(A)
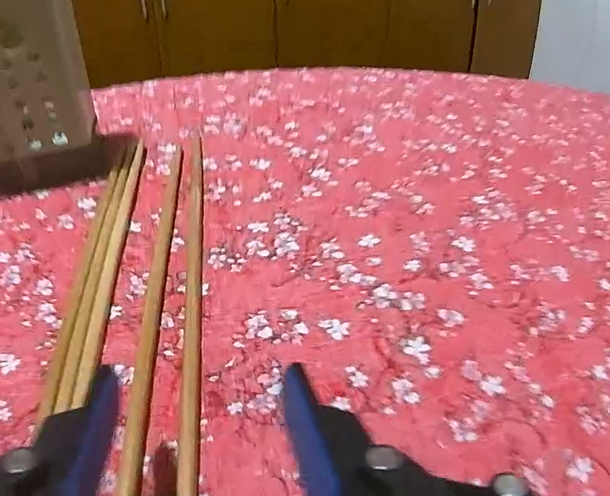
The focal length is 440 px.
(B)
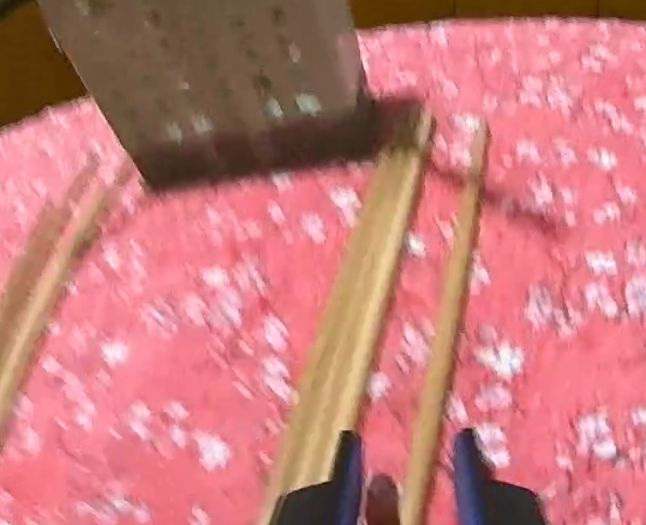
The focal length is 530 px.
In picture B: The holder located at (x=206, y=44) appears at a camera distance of 8.2 inches.
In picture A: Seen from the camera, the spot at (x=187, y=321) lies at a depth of 7.1 inches.
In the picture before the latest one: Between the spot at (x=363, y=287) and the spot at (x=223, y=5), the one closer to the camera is the spot at (x=363, y=287).
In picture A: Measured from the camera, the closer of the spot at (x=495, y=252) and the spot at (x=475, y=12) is the spot at (x=495, y=252).
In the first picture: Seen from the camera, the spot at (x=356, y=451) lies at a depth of 3.3 inches.
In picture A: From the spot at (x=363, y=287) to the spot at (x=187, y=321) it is 3.2 inches.
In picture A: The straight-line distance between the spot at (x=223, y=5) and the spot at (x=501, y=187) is 47.7 inches.
